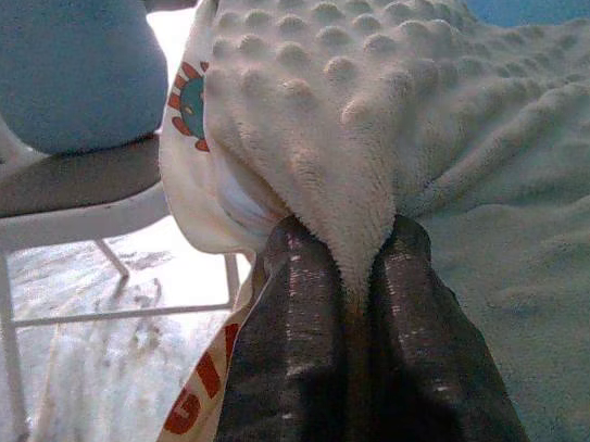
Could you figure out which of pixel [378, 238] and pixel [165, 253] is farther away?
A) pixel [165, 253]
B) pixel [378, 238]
A)
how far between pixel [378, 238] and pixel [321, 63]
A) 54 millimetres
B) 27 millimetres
A)
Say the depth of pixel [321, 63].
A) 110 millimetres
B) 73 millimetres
A)
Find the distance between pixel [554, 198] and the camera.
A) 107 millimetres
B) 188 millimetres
A)
